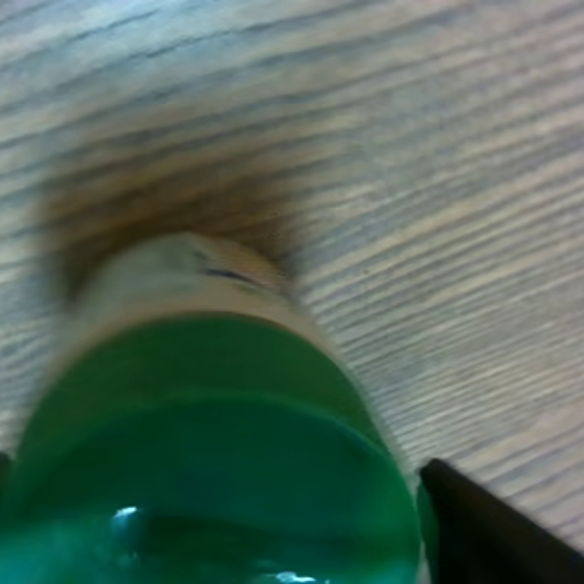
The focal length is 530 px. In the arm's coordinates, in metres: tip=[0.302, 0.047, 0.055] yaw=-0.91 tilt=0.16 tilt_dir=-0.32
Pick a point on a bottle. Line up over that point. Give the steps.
Bottle: pixel (205, 471)
Spot straight below the gripper: (199, 337)
Gap right in the image: about -0.005 m
Gap up in the image: about 0.020 m, ignoring height (the point only appears below the landing spot because of the viewpoint)
Image right, in the arm's axes = (cos(yaw), sin(yaw)) = (cos(-0.91), sin(-0.91)) = (0.614, -0.790)
Image up, in the arm's axes = (-sin(yaw), cos(yaw)) = (0.790, 0.614)
Move = gap right * image right + gap up * image up = -0.005 * (0.614, -0.790) + 0.020 * (0.790, 0.614) = (0.013, 0.016) m
Goal = tip + move = (0.302, 0.047) + (0.013, 0.016) = (0.315, 0.063) m
Distance to move = sqrt(0.013^2 + 0.016^2) = 0.021 m
Lined up to begin with (within 0.02 m)? 0.021 >= 0.02, so no
